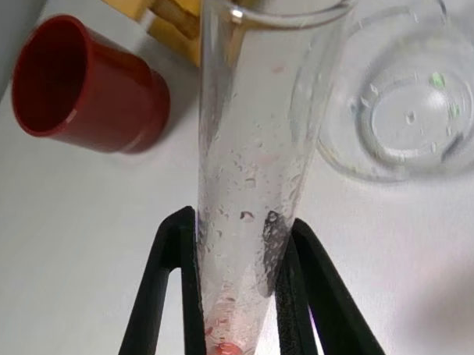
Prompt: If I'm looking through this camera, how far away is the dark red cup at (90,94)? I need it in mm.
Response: The depth is 316 millimetres.

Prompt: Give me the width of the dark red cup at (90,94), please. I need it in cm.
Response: Around 7.4 centimetres, I'd say.

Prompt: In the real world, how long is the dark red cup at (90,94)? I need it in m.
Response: 0.112 metres end to end.

